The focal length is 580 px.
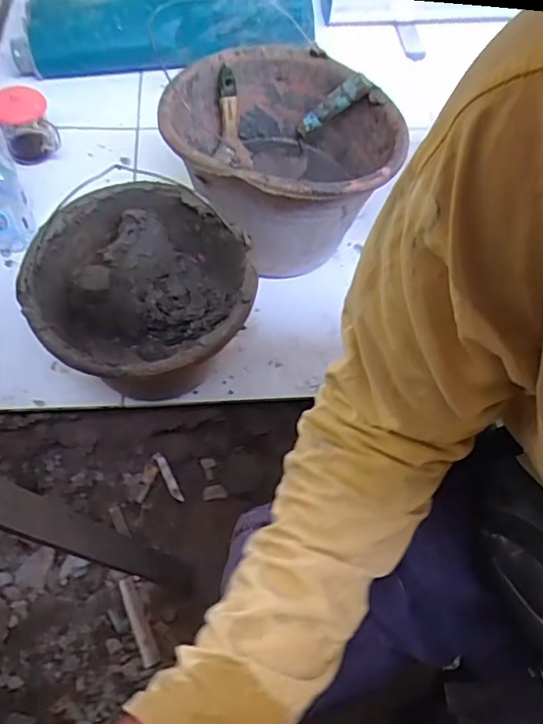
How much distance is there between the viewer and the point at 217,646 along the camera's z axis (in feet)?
1.084

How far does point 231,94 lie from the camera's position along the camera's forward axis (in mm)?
767

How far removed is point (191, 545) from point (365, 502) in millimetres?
470

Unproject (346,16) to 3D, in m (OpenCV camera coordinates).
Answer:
(0.137, -0.636, 1.072)

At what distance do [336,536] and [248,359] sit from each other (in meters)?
0.400

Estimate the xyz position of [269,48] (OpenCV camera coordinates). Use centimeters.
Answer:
(-0.2, -39.3, 73.0)

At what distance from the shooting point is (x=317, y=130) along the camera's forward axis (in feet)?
2.463

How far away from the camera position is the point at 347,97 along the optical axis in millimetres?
713

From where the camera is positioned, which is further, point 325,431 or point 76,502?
point 76,502

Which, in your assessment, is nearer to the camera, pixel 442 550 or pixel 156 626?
pixel 442 550

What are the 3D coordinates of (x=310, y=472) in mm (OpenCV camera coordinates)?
(26, 72, 381)

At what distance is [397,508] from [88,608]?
0.515 metres

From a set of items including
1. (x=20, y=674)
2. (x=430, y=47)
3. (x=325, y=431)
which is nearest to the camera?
(x=325, y=431)

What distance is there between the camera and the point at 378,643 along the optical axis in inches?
16.54

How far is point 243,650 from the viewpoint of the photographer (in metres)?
0.331

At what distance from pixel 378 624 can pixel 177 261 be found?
47.5 centimetres

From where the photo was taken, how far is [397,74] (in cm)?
109.6

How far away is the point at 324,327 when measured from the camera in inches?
31.69

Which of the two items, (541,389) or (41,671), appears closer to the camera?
(541,389)

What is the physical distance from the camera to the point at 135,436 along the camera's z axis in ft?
2.609

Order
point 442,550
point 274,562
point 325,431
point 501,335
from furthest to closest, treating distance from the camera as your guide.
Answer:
point 442,550 → point 325,431 → point 274,562 → point 501,335

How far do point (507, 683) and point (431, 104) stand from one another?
1.006 metres

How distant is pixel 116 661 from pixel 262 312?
0.464 metres
